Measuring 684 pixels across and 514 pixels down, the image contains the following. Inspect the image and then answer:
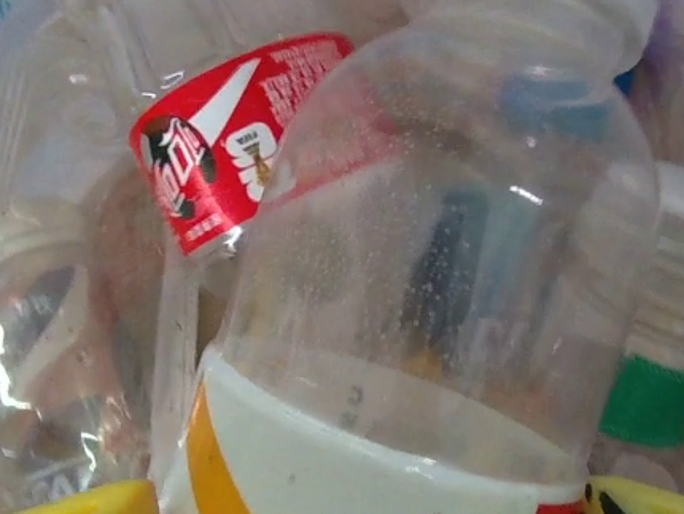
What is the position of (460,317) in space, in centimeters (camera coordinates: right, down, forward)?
(1.8, 0.9, 9.2)

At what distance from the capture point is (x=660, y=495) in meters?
0.080

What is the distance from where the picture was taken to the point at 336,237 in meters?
0.097

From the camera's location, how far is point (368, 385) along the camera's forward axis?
3.39 inches

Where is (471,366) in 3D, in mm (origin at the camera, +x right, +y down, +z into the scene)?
(19, 16, 90)

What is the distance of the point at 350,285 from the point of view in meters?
0.093

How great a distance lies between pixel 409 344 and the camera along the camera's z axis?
3.52 inches

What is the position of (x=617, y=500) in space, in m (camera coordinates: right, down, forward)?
(0.036, 0.032, 0.079)

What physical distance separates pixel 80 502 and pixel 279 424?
28 millimetres

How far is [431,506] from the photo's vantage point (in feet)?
0.256

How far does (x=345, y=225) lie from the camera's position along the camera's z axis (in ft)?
0.320

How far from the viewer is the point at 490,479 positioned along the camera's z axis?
7.9 cm

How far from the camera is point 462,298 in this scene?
93mm

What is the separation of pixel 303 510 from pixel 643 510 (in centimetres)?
4.3
